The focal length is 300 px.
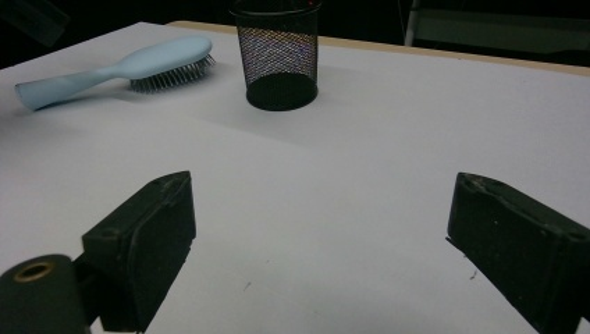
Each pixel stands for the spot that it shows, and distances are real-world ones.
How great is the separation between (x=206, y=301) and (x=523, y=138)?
0.958 ft

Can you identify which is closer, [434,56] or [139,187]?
[139,187]

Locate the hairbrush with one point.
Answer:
(118, 66)

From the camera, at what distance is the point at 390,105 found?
0.322 meters

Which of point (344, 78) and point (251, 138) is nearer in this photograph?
point (251, 138)

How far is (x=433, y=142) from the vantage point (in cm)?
27.1

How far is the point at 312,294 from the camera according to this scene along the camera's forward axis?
0.172 m

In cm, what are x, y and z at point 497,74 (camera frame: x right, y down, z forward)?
(24.6, -11.1, 36.4)

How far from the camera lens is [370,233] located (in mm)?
201

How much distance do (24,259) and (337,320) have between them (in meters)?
0.205

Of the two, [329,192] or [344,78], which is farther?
[344,78]

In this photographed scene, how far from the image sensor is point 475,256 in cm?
8.5

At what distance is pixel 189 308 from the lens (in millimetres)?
170

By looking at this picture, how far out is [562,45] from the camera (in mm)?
1331

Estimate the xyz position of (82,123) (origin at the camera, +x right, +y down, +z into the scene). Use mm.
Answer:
(-230, -47, 327)

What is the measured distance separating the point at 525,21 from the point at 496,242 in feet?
5.781

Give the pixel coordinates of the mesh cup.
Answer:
[278,56]

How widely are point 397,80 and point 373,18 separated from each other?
1.561 metres

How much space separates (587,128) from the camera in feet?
0.902
